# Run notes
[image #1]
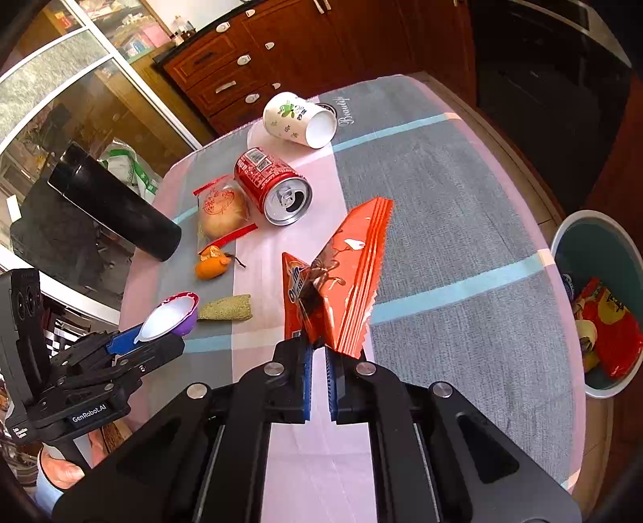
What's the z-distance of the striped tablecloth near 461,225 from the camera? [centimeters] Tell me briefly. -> Roughly 18.7 cm from the viewpoint.
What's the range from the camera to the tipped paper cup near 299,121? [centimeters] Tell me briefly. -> Close to 26.6 cm.
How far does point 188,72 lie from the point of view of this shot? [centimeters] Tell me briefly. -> 87.0 cm from the camera.
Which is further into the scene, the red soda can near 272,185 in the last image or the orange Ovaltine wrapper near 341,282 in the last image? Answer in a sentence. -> I'd go with the red soda can.
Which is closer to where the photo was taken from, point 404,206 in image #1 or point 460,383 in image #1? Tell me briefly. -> Point 460,383 in image #1.
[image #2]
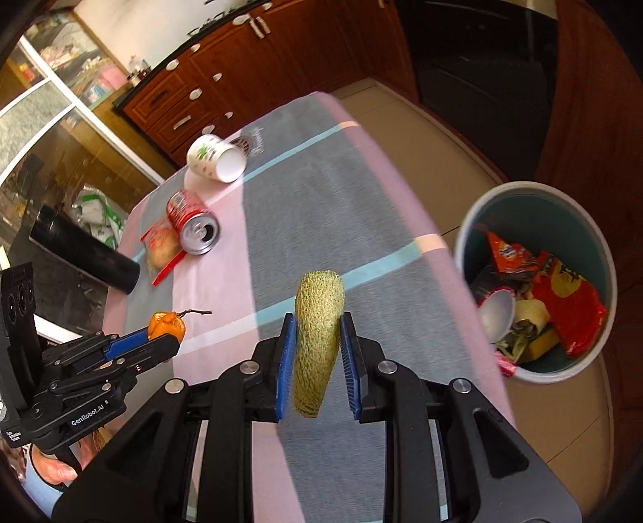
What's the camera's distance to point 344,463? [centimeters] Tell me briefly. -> 13.7 cm or so.
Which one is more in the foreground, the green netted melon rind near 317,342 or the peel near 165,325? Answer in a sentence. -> The green netted melon rind sits closer.
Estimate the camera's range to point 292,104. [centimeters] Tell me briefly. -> Approximately 38.7 cm.
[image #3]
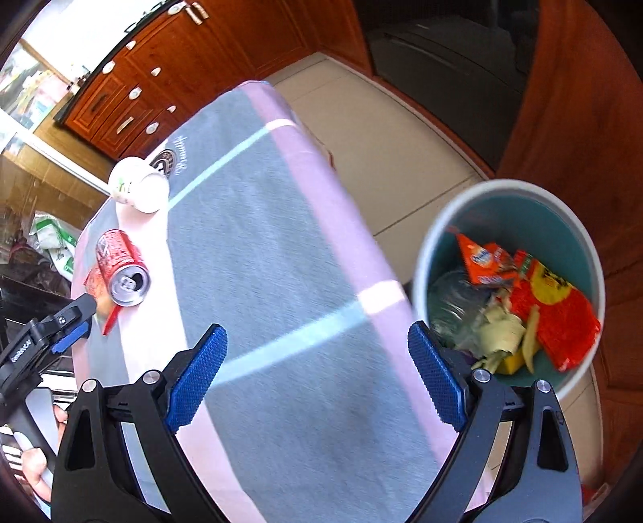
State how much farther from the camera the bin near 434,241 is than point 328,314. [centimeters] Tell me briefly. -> Something like 4.3 cm.
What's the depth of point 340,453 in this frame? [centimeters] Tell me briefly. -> Somewhere near 12.8 cm.
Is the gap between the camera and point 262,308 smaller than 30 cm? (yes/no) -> Yes.
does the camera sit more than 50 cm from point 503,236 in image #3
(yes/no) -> No.
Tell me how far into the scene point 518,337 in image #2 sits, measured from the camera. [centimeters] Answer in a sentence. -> I'd estimate 21.9 cm.
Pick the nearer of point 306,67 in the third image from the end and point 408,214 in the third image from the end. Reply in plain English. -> Point 408,214 in the third image from the end, I think.
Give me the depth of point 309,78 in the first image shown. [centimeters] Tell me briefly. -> 104.6 cm, roughly.
